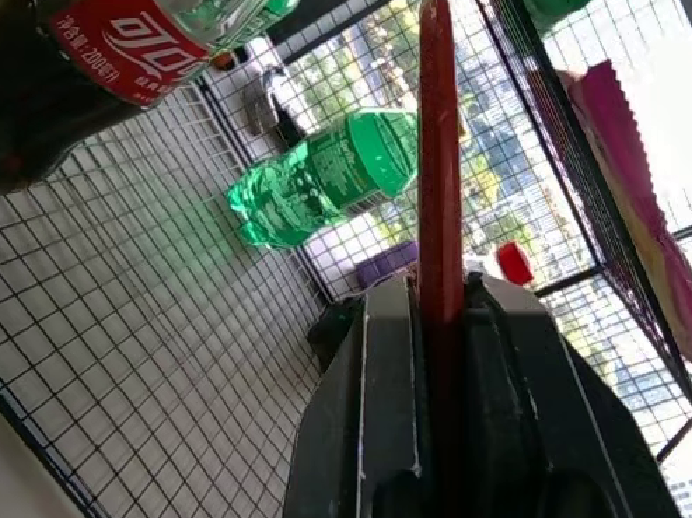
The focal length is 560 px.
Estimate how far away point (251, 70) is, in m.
0.511
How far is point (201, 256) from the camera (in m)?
0.326
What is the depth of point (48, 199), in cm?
24.1
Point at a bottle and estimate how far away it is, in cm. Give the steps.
Pixel: (349, 168)
Opposite edges: (309, 138), (349, 218)
Size in the image = sqrt((349 - 309)^2 + (218 - 138)^2) = 89 px
Real size ≈ 5.7 cm
Distance = focal length * real size / size in the image = 560 * 5.7 / 89 = 35.9 cm
